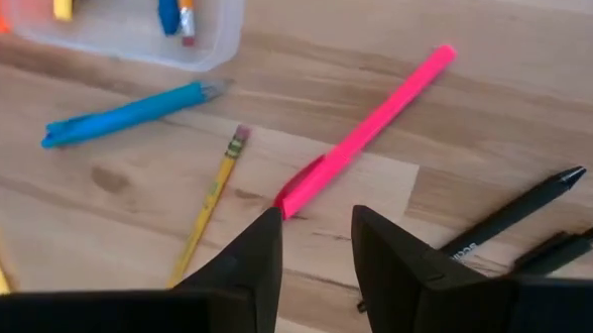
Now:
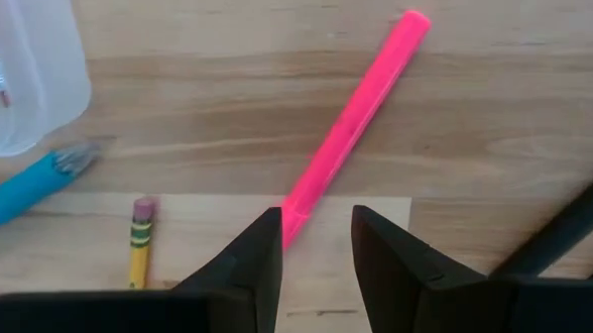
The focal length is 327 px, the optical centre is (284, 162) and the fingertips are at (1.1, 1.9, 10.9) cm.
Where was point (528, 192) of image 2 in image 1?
[497, 180]
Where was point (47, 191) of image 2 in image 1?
[185, 104]
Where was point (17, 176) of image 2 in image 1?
[170, 91]
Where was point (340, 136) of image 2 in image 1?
[382, 114]
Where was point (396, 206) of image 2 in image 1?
[408, 170]
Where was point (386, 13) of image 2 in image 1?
[430, 43]
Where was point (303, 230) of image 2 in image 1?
[341, 173]
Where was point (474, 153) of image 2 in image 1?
[466, 144]
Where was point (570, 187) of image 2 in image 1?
[525, 182]
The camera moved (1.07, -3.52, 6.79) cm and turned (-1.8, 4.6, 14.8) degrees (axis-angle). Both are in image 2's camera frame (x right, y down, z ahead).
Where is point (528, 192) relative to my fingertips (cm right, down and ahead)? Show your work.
Match in image 1: (497, 180)
Lens distortion: small
Without the rotation = (497, 180) rotated by (1.8, -4.6, -14.8) degrees = (458, 120)
Parallax in y = 120 - 192 = -72 px
Pixels from centre = 120 - 162 = -42 px
Depth = (focal length * move down - pixels from centre * move ahead) / parallax = (327 * (-3.52) - (-42) * 6.79) / (-72) = (-1151.04 - (-285.18)) / (-72) = -865.86 / (-72) = 12.0 cm
Right of the camera = (x - centre x) * depth / focal length = (528 - 284) * 12.0 / 327 = 9.0 cm
Down from the camera = (y - centre y) * depth / focal length = (192 - 162) * 12.0 / 327 = 1.1 cm
From the fingertips = (right, down, depth) - fingertips = (9.0, 1.1, 12.0) - (1.1, 1.9, 10.9) = (7.9, -0.8, 1.1) cm
Is that point where the fingertips would close? no
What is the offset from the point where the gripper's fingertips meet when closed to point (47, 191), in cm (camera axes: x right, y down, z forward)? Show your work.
Match in image 1: (185, 104)
Lens distortion: small
Without the rotation = (185, 104) rotated by (1.8, -4.6, -14.8) degrees = (142, 123)
Parallax in x = 142 - 47 = 95 px
Pixels from centre = 142 - 284 = -142 px
Depth = (focal length * move right - pixels from centre * move ahead) / parallax = (327 * 1.07 - (-142) * 6.79) / 95 = (349.89 - (-964.18)) / 95 = 1314.07 / 95 = 13.8 cm
Right of the camera = (x - centre x) * depth / focal length = (47 - 284) * 13.8 / 327 = -10.0 cm
Down from the camera = (y - centre y) * depth / focal length = (191 - 162) * 13.8 / 327 = 1.2 cm
From the fingertips = (right, down, depth) - fingertips = (-10.0, 1.2, 13.8) - (1.1, 1.9, 10.9) = (-11.1, -0.7, 2.9) cm
Is that point where the fingertips would close? no
